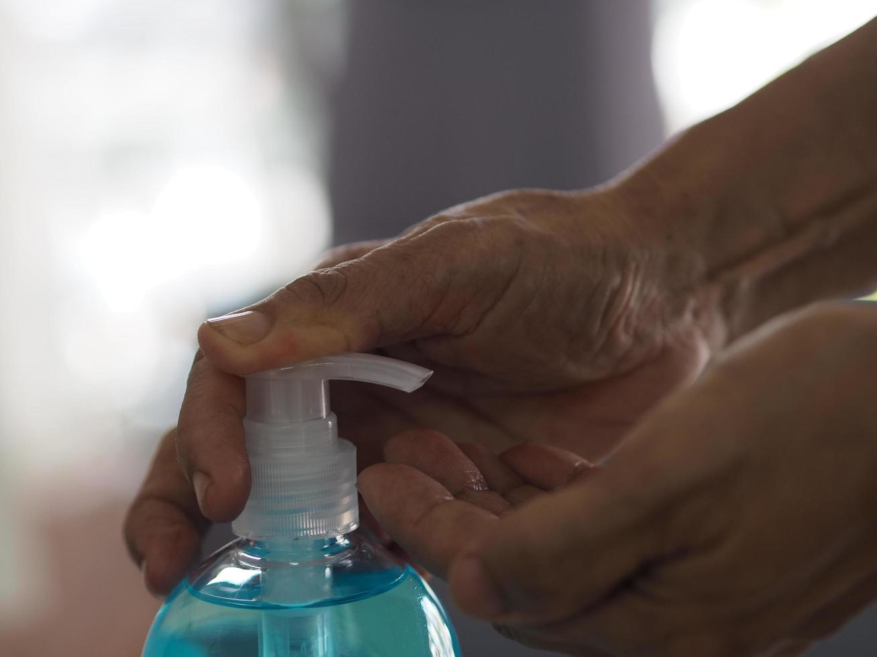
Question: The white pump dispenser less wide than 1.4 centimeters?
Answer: No.

